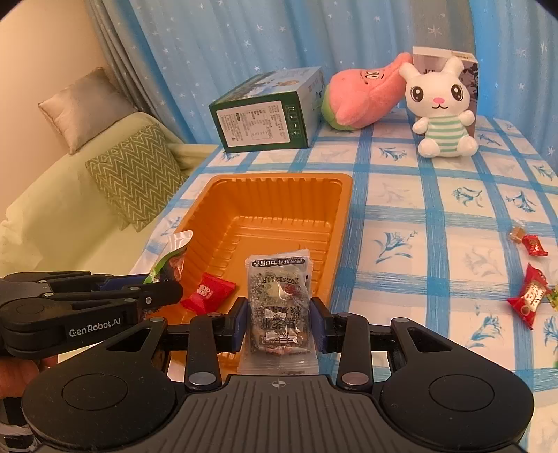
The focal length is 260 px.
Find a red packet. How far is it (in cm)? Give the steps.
Location: (213, 290)
Edge pixels: (198, 286), (220, 304)
Size in pixels = √((220 - 198)² + (304 - 286)²) = 28 px
Real size ≈ 3.5 cm
Depth = focal length · real size / size in pixels = 260 · 3.5 / 28 = 32.5 cm
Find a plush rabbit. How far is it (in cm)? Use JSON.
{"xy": [436, 96], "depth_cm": 32.7}
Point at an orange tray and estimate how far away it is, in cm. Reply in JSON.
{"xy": [241, 216], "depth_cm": 41.4}
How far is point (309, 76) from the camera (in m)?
0.498
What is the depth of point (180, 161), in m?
1.213
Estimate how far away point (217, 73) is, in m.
0.906
